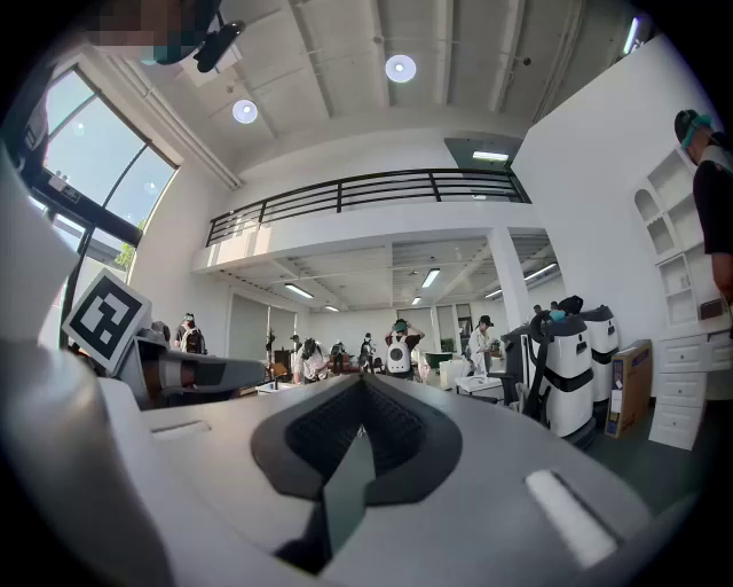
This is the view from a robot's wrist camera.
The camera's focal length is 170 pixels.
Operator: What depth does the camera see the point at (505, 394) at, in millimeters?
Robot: Approx. 1024 millimeters
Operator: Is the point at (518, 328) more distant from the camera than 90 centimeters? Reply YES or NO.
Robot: YES
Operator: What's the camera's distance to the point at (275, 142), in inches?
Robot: Approx. 127.0 inches
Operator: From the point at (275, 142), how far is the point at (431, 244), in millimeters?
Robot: Approx. 4437 millimeters
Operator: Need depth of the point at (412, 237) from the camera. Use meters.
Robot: Approx. 2.195 meters
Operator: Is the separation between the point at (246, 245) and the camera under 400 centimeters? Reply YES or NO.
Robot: YES
